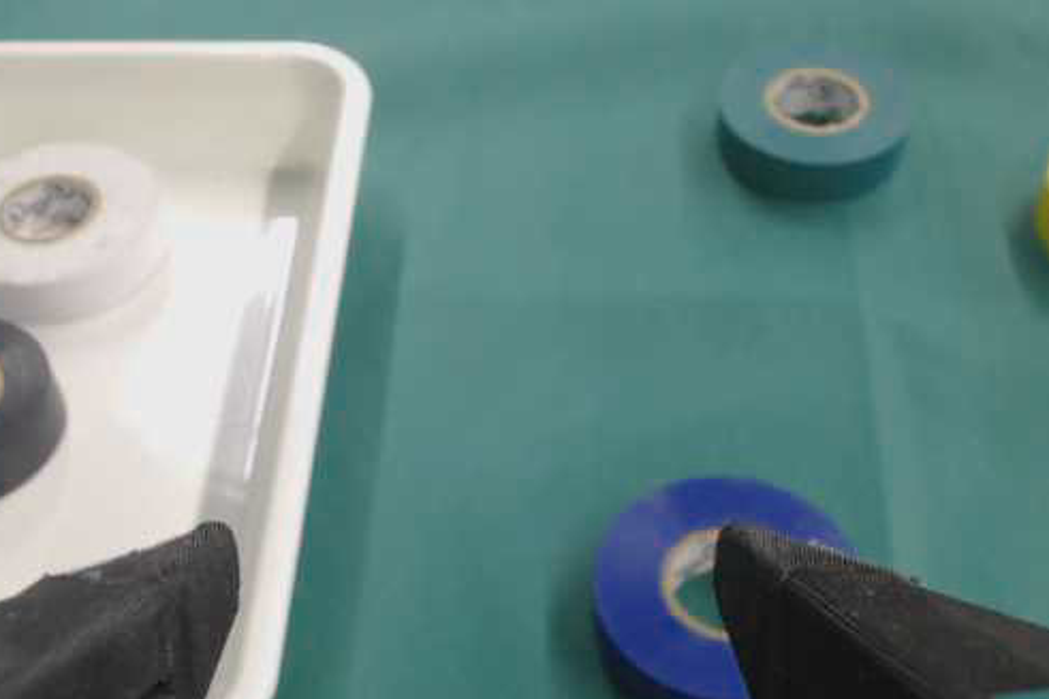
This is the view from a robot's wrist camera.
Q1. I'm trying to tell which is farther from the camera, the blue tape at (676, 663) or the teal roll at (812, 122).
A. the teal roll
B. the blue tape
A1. A. the teal roll

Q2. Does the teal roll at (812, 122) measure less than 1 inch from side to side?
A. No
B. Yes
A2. A. No

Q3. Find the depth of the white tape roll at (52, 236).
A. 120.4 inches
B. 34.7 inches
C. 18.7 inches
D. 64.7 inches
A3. C. 18.7 inches

